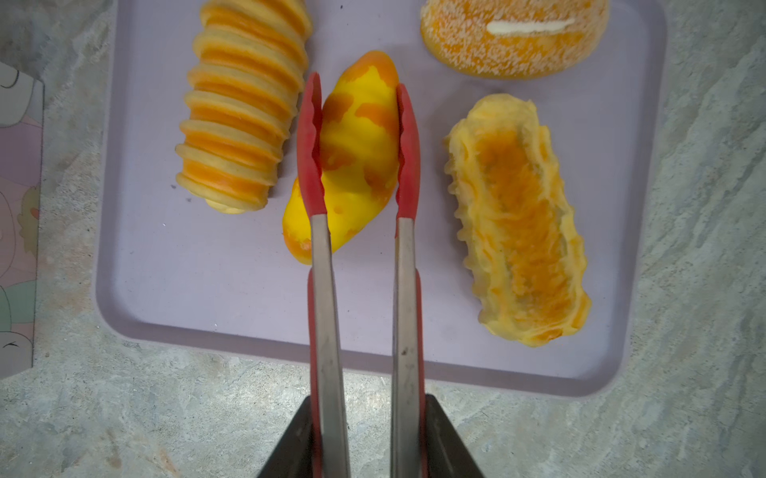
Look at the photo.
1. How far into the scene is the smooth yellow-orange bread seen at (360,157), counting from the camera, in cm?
About 13.8 centimetres
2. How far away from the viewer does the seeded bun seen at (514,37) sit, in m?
About 0.151 metres
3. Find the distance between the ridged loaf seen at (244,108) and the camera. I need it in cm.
About 15.9 centimetres
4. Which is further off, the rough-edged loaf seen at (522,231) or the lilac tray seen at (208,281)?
The lilac tray
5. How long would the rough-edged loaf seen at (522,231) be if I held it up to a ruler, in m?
About 0.143 metres
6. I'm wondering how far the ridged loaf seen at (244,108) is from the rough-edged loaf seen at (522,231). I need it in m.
About 0.176 metres
